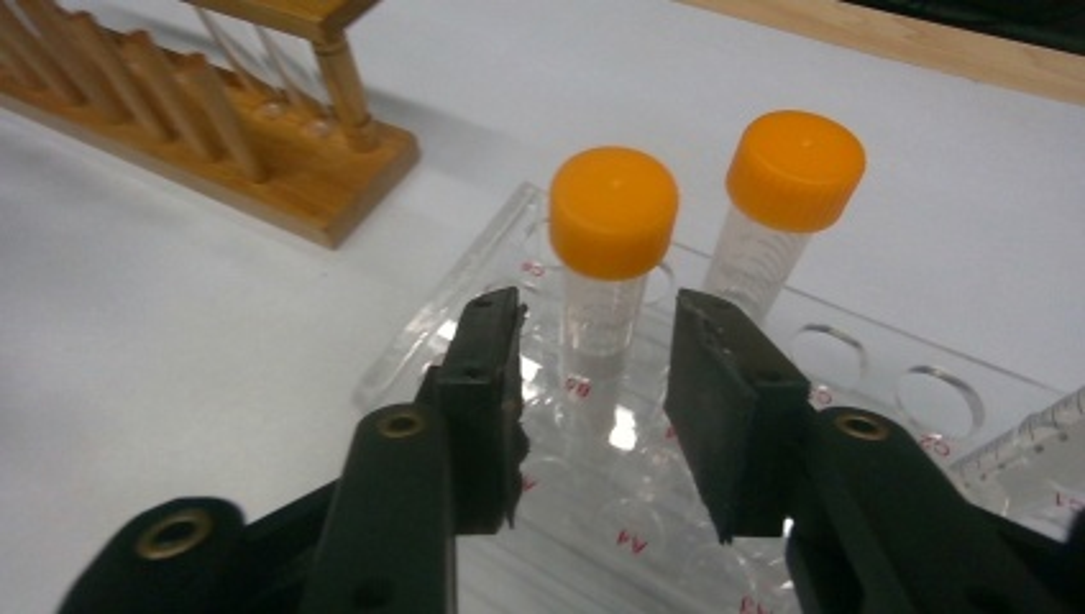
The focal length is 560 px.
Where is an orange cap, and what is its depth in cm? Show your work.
Pixel: (612, 188)
Edges: (551, 213), (674, 213)
Size in the image = 674 − 551 = 123 px
Actual size ≈ 1.9 cm
Depth = focal length × actual size / size in the image = 560 × 1.9 / 123 = 8.7 cm
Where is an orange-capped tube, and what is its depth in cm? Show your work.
Pixel: (799, 157)
Edges: (727, 180), (813, 231)
Size in the image = √((813 − 727)² + (231 − 180)²) = 100 px
Actual size ≈ 1.7 cm
Depth = focal length × actual size / size in the image = 560 × 1.7 / 100 = 9.5 cm
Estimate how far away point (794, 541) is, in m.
0.072
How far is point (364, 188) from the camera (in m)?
0.241
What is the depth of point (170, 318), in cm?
21.9
